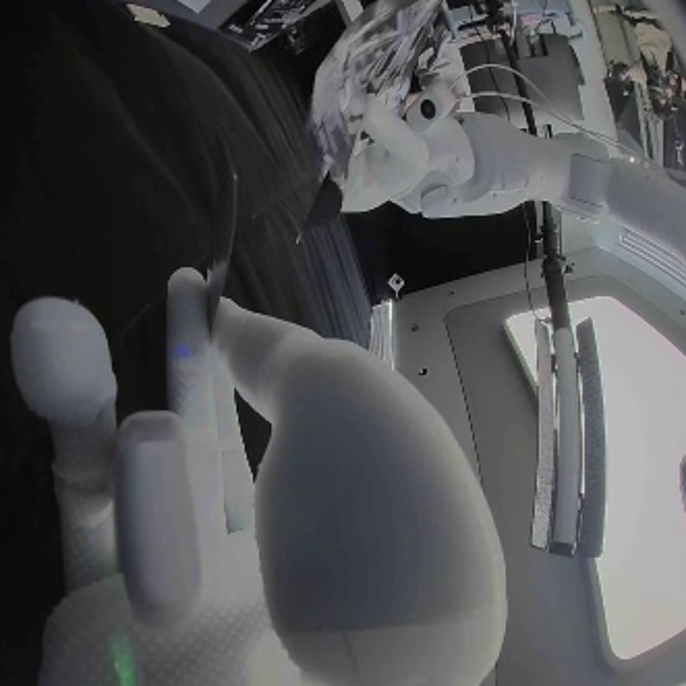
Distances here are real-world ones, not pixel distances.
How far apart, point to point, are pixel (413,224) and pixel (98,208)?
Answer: 283 cm
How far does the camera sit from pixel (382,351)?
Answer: 243 cm
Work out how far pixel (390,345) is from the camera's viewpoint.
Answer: 246 cm
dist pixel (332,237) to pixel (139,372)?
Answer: 175 cm
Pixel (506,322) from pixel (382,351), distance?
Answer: 107 cm
